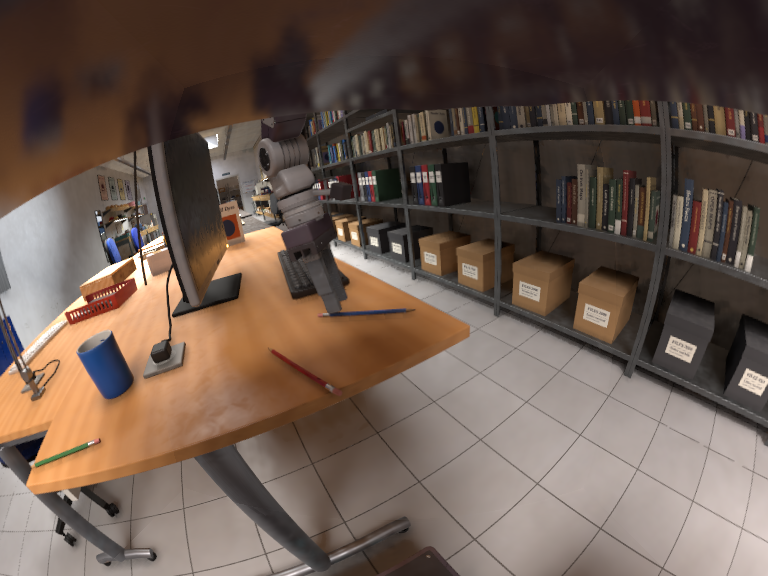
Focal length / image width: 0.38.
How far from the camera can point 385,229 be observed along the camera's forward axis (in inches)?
119.57

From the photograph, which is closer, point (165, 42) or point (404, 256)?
point (165, 42)

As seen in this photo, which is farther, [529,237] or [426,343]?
[529,237]

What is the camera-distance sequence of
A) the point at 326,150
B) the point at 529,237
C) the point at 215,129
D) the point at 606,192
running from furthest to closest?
1. the point at 215,129
2. the point at 326,150
3. the point at 529,237
4. the point at 606,192

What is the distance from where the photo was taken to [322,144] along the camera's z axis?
16.056 ft

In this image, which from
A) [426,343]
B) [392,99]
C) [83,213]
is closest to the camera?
[392,99]

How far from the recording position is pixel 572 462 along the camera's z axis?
804 mm

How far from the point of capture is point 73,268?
3.72 meters

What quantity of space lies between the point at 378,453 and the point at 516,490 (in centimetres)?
54.2

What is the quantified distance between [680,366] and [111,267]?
3.40 m

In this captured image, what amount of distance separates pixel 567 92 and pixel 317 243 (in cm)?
38.1

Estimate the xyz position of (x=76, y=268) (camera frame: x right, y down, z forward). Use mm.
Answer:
(-6574, -417, 3847)

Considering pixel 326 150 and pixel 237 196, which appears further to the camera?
pixel 237 196

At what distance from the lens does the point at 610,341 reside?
3.897 feet

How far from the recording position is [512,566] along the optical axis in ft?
1.72

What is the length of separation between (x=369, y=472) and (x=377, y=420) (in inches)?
10.76

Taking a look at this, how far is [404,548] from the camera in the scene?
654mm

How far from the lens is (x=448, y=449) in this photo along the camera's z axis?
100.5cm

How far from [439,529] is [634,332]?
1.42m

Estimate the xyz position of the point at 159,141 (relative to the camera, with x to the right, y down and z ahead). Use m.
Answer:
(-0.084, -0.055, 0.079)

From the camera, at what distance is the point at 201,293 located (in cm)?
48.3

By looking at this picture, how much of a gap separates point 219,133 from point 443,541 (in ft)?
35.19

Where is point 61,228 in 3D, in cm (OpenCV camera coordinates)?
(-659.5, -121.7, 333.5)
